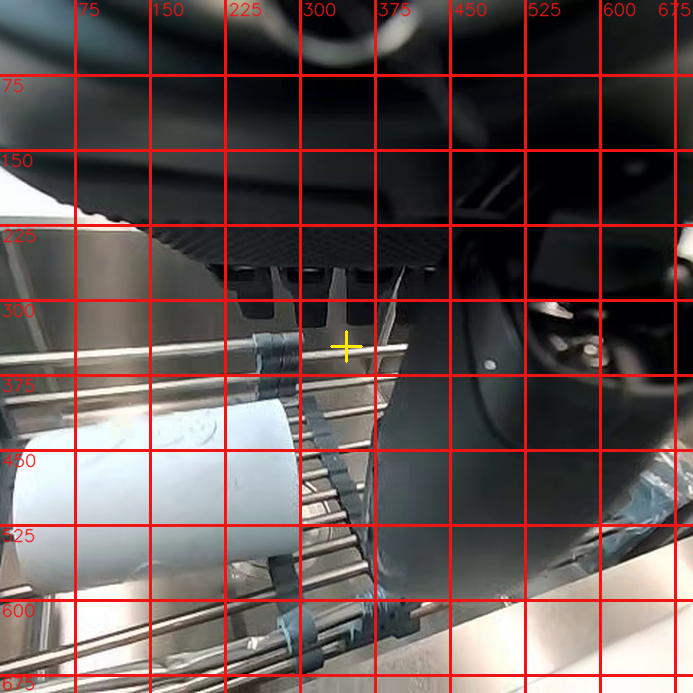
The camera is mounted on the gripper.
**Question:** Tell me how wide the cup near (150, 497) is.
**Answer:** Somewhere near 2.8 inches.

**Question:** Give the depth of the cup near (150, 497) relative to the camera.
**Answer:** 7.3 inches.

